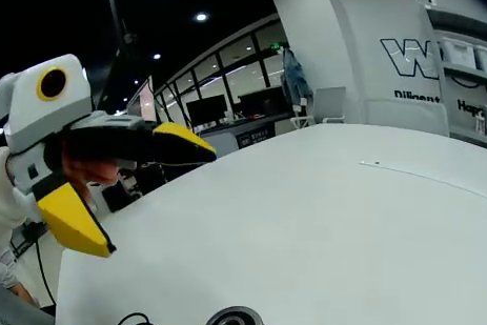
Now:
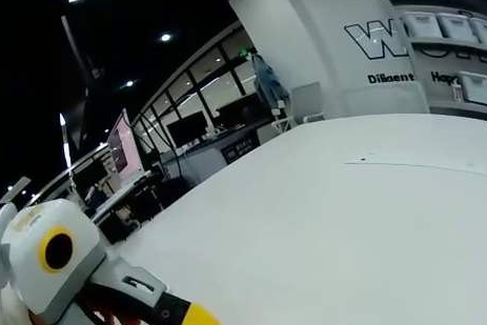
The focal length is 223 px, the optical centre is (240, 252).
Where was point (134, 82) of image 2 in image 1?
[161, 55]
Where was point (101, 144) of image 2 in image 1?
[118, 112]
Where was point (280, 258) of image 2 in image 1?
[283, 236]
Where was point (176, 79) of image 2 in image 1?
[204, 59]
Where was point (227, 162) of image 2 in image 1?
[240, 147]
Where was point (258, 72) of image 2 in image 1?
[286, 66]
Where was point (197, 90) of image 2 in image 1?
[222, 75]
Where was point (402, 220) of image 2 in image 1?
[406, 222]
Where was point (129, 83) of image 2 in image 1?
[157, 56]
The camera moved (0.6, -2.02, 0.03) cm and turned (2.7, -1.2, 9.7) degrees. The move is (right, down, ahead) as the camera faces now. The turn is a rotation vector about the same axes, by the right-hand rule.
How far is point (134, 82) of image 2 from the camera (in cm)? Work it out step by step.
In image 1: (161, 55)
Lens distortion: too large to triangulate
Depth by eye ~ 305.5 cm
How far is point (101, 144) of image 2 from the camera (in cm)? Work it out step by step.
In image 1: (118, 112)
Lens distortion: too large to triangulate
Depth by eye ~ 470.6 cm
